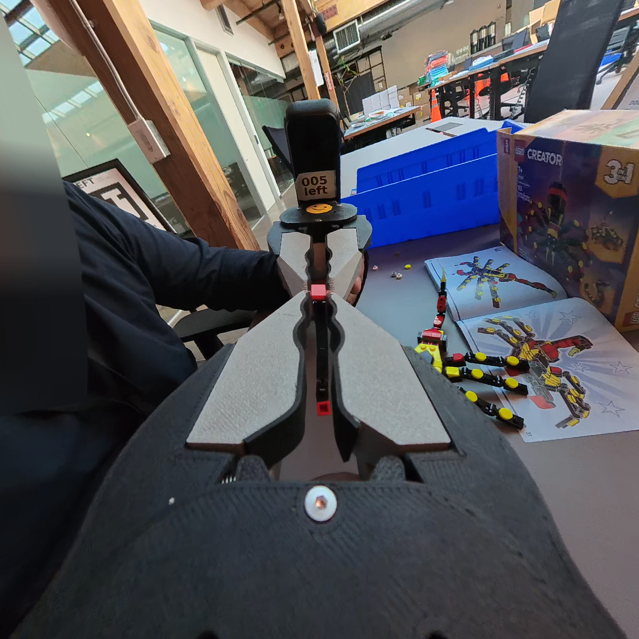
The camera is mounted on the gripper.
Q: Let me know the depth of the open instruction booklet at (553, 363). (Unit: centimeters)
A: It's about 21.5 cm away.
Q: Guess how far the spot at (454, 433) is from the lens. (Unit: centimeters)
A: Approximately 6.7 cm.
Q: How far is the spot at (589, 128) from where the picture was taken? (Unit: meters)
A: Roughly 0.202 m.
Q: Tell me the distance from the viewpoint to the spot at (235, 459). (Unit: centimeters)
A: Roughly 6.2 cm from the viewpoint.
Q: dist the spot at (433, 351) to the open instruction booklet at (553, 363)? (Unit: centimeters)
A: Somewhere around 8.9 cm.
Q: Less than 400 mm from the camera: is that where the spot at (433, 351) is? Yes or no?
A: Yes
